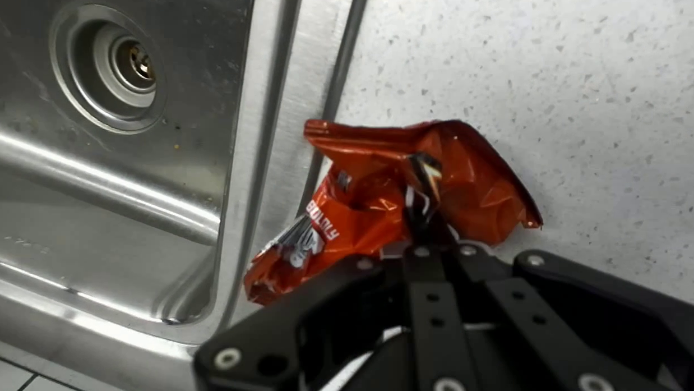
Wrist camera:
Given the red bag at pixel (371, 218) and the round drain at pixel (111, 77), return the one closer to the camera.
The red bag
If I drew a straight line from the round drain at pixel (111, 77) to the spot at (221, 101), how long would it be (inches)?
About 5.4 inches
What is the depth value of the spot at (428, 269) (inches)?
About 4.4 inches
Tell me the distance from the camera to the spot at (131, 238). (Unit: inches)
About 15.0 inches
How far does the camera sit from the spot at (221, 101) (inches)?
About 14.1 inches
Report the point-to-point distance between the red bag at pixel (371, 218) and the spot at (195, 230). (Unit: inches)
About 11.1 inches
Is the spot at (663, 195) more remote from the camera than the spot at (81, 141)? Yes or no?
No
